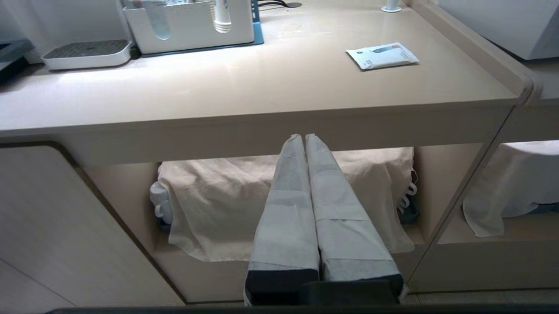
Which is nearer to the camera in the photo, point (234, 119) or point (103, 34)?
point (234, 119)

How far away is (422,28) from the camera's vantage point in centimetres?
71.8

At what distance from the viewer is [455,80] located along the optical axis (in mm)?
526

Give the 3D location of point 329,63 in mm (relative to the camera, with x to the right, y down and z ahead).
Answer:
(110, -204, 605)

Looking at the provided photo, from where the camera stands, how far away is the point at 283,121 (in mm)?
496

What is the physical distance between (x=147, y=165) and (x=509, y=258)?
45.63 inches

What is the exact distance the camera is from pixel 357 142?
532 millimetres

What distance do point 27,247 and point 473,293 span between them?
4.877ft

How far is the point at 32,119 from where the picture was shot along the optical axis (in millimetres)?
529

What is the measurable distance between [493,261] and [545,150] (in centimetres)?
39.2

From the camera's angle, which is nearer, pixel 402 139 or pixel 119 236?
pixel 402 139

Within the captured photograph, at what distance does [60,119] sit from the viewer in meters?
0.52

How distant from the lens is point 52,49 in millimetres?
698

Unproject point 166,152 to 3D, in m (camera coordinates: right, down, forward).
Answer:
(-0.216, -0.013, 0.551)

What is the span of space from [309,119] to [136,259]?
67.9 cm

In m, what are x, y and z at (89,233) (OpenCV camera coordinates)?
(-0.487, 0.192, 0.730)

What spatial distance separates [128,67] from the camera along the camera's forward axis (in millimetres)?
658

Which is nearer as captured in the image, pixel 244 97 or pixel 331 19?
pixel 244 97

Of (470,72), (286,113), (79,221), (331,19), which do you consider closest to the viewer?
(286,113)

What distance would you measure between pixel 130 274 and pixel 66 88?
0.59 meters

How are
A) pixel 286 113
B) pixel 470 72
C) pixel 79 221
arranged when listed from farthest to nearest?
pixel 79 221, pixel 470 72, pixel 286 113

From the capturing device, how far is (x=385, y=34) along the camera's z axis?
701 millimetres

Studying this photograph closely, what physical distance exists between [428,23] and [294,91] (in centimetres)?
47.4
